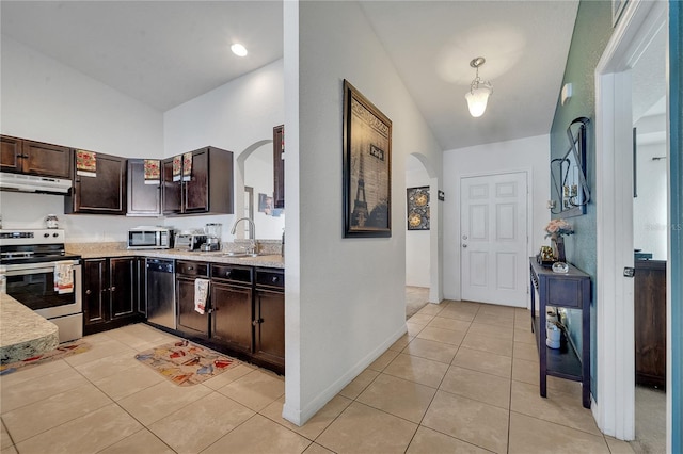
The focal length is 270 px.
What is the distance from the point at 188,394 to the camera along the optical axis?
1.92m

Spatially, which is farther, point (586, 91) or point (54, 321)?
point (54, 321)

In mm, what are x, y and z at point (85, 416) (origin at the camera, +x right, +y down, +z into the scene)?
(-1582, 1173, 1693)

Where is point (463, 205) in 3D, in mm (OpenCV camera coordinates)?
(2014, -361, 4508)

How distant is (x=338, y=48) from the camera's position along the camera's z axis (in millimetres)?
1957

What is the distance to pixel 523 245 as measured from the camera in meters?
4.04

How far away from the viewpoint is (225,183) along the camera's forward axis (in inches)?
137

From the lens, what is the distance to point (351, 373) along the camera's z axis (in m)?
2.10

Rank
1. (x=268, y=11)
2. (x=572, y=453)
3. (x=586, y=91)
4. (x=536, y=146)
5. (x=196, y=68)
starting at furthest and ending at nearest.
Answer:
1. (x=536, y=146)
2. (x=196, y=68)
3. (x=268, y=11)
4. (x=586, y=91)
5. (x=572, y=453)

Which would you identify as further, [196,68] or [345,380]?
[196,68]

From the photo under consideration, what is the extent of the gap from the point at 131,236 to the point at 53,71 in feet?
6.97

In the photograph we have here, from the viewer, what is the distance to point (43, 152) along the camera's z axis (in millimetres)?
3002

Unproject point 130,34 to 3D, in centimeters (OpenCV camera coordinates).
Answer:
(-227, -208, 295)

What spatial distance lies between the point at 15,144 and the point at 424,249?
5859 millimetres

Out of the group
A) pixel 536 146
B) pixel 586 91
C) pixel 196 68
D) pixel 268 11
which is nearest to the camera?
pixel 586 91

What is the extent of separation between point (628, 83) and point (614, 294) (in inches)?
45.6

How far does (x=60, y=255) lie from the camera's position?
117 inches

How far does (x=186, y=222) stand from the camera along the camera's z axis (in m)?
4.04

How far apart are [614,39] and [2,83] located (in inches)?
208

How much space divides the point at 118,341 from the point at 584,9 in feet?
16.2

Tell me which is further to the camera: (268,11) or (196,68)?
(196,68)

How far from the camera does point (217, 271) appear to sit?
252cm

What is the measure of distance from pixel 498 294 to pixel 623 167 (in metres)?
3.20
